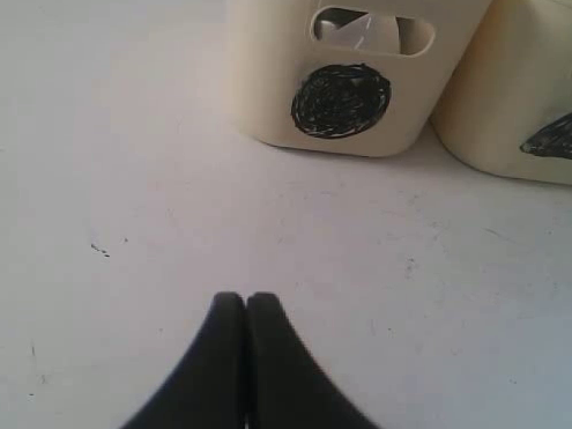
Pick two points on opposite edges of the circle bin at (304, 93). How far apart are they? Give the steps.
Real span: about 15.6 cm
Edge pixels: (229, 43), (467, 43)
Span in the image = 467 - 229 = 238 px
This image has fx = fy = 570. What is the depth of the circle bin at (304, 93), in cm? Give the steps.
Depth = focal length * real span / span in the image = 570 * 15.6 / 238 = 37.4 cm
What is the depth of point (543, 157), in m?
0.424
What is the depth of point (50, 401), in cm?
23.8
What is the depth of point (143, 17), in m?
0.573
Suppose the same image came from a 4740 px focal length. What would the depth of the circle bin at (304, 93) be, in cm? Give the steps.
Depth = focal length * real span / span in the image = 4740 * 15.6 / 238 = 310.7 cm
